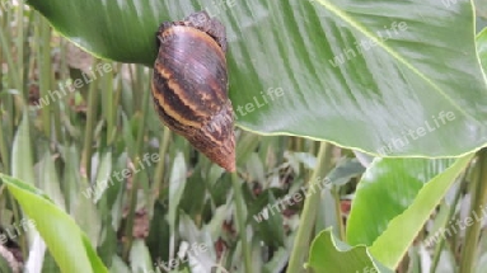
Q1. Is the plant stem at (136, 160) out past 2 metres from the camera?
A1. No.

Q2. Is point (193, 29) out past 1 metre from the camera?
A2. No.

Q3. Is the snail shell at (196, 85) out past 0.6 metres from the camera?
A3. No.

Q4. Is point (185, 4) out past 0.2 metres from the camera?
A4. Yes.

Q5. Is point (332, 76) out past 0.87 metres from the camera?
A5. No.

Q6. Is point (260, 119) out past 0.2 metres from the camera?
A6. Yes.

